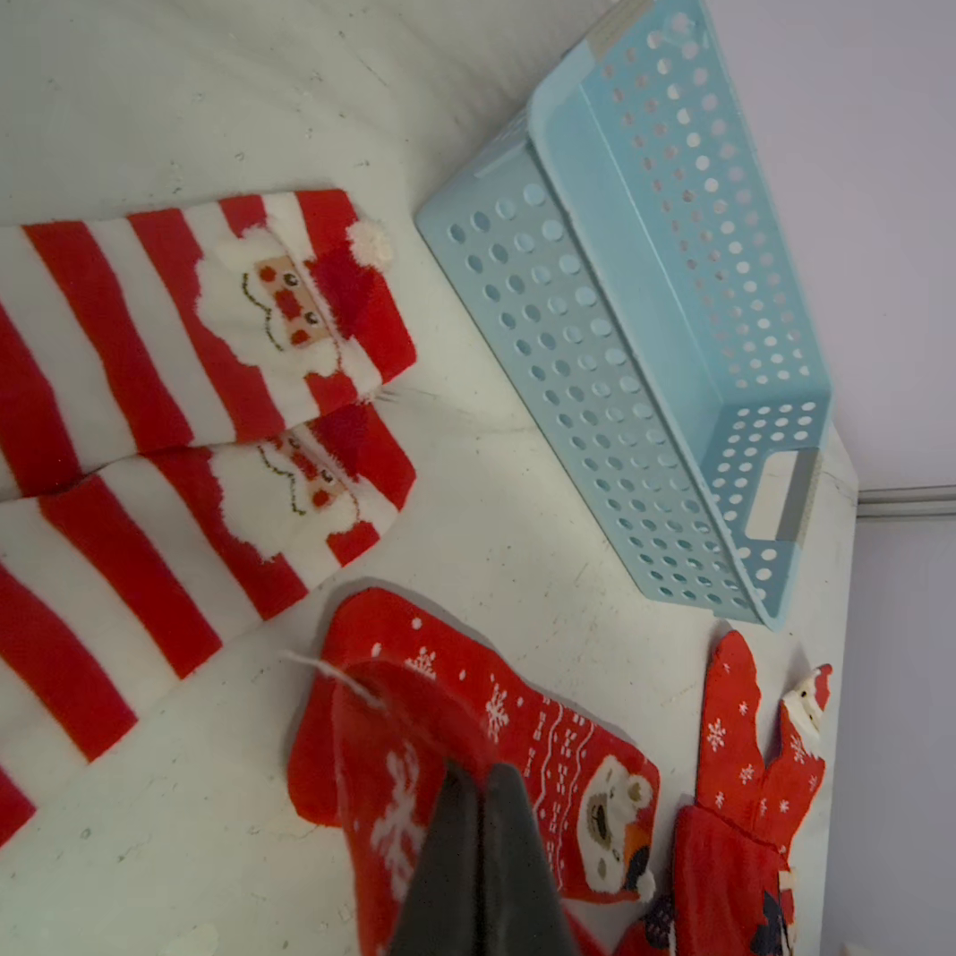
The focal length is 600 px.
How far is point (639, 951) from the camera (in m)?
0.343
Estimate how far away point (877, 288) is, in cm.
58.9
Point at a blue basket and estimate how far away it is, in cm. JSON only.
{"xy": [639, 195], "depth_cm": 41.1}
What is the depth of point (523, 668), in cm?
31.0
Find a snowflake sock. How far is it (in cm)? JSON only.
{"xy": [592, 781], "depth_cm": 33.3}
